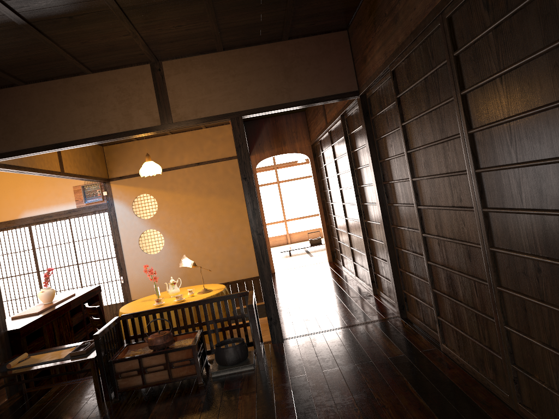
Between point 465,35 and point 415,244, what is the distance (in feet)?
6.10

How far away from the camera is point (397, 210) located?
4005 mm

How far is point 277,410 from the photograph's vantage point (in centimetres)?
289

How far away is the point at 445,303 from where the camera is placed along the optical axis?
10.4 feet

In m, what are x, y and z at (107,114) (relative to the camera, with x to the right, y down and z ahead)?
(-1.49, -0.70, 4.18)

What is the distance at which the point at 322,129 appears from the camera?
6619 millimetres

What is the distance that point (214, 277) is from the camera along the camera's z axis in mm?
8072

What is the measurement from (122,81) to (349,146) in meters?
2.45

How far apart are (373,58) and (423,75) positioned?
0.99 m

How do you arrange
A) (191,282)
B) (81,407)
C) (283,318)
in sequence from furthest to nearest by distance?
(191,282), (283,318), (81,407)

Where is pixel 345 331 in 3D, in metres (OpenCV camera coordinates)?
(0.57, 1.18, 4.17)

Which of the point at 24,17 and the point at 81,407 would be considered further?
the point at 81,407

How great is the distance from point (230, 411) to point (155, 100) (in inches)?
102

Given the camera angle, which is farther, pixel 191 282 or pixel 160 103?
pixel 191 282

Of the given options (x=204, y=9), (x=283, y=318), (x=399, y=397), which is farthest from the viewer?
(x=283, y=318)

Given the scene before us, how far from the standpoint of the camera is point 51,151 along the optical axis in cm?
421

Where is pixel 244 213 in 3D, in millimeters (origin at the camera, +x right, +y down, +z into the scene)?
(-590, 303, 8106)

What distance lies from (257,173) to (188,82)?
40.5ft

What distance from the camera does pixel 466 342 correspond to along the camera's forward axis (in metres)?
2.91

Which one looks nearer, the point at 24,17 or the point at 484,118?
the point at 484,118

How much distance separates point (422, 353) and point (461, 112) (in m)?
1.80

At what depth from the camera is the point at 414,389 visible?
2827 mm

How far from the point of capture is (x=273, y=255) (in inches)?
421
